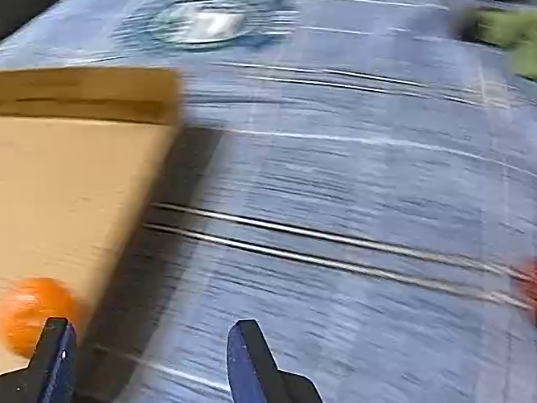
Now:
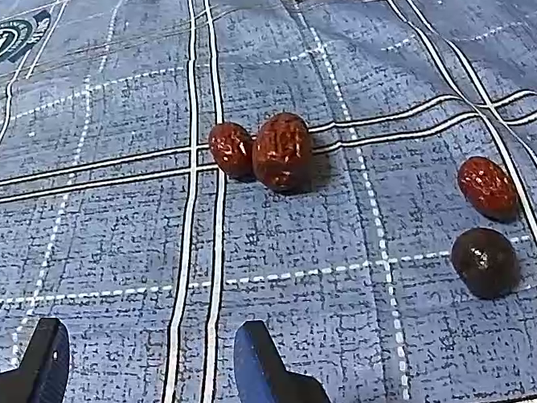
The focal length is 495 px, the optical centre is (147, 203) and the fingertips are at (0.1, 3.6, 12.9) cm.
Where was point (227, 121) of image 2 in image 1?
out of view
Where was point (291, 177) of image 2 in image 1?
out of view
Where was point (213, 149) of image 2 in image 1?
[525, 283]
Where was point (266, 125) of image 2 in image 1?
out of view
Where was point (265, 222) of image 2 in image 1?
out of view
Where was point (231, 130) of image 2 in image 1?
out of view
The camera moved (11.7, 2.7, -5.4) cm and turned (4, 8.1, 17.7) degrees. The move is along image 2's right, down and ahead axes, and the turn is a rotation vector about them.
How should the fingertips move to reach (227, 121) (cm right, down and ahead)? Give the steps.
In image 1: out of view, so can't triangulate
Depth by eye ≈ 24.5 cm
Right of the camera = (x - centre x) * depth / focal length = (227 - 147) * 24.5 / 495 = 4.0 cm
Down from the camera = (y - centre y) * depth / focal length = (121 - 203) * 24.5 / 495 = -4.1 cm
From the fingertips = (right, down, depth) - fingertips = (4.0, -4.1, 24.5) - (0.1, 3.6, 12.9) = (3.9, -7.7, 11.6) cm
Would closing now pinch that exact spot? no
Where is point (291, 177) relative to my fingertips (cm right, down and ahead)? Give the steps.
In image 1: out of view, so can't triangulate
Depth by eye ≈ 20.9 cm
Right of the camera = (x - centre x) * depth / focal length = (291 - 147) * 20.9 / 495 = 6.1 cm
Down from the camera = (y - centre y) * depth / focal length = (177 - 203) * 20.9 / 495 = -1.1 cm
From the fingertips = (right, down, depth) - fingertips = (6.1, -1.1, 20.9) - (0.1, 3.6, 12.9) = (6.0, -4.7, 8.0) cm
Would closing now pinch that exact spot? no
